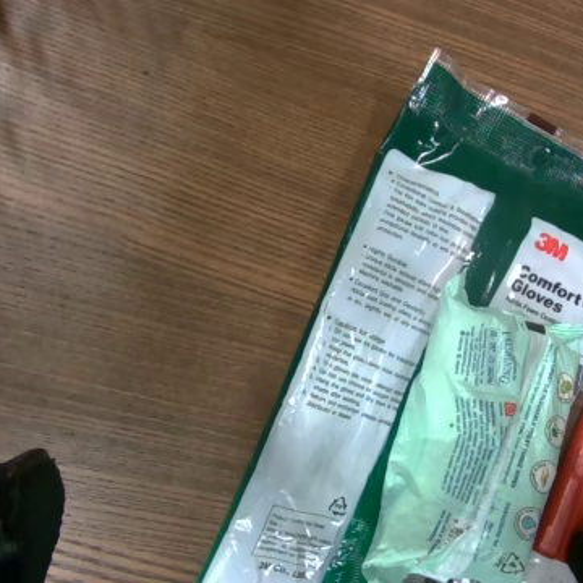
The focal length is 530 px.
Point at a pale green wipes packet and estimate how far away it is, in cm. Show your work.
Location: (473, 455)
Edge pixels: (400, 422), (555, 472)
Size in the image = √((555 − 400)² + (472 − 422)²) = 163 px
Actual size ≈ 6.4 cm
Distance = focal length × actual size / size in the image = 530 × 6.4 / 163 = 20.8 cm
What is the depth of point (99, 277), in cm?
21.8
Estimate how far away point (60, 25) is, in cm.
21.5
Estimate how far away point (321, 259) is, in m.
0.23
